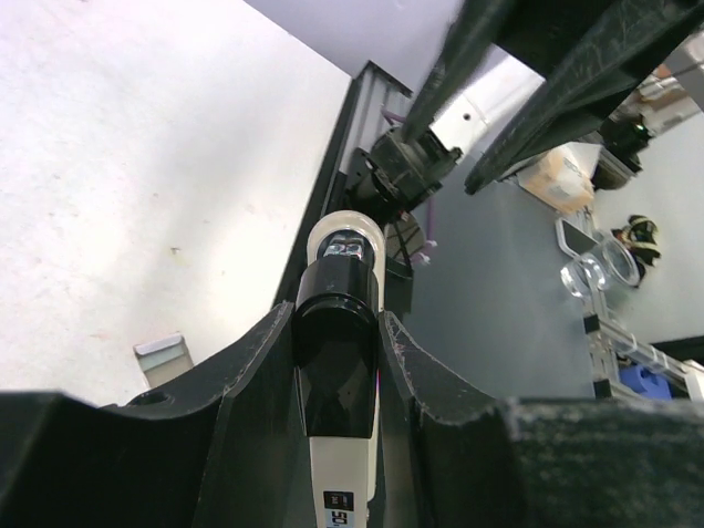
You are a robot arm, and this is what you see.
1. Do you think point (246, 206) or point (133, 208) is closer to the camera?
Point (133, 208)
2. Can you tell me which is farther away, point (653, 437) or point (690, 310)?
Point (690, 310)
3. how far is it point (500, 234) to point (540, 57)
0.57 meters
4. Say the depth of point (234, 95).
0.53 meters
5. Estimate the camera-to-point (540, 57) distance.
0.19 meters
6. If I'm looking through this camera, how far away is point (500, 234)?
0.73 meters
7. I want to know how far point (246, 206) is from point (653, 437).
0.46 meters
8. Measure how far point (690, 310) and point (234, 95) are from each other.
2.33 meters
